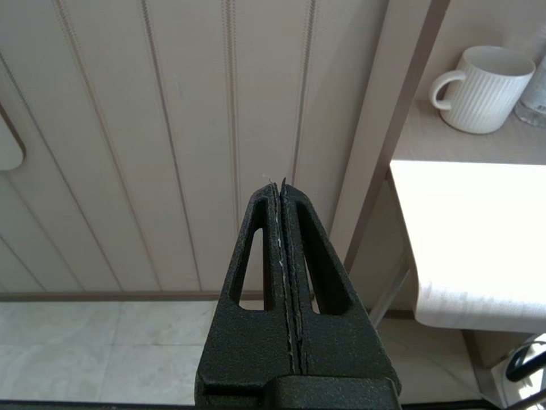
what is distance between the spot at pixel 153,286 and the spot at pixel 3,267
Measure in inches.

approximately 16.3 inches

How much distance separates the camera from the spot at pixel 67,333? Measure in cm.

approximately 104.3 centimetres

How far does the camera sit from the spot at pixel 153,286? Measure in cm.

approximately 108.6 centimetres

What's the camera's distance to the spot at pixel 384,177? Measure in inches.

approximately 21.0 inches

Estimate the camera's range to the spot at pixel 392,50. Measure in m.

approximately 0.481 metres

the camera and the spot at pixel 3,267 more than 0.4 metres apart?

yep

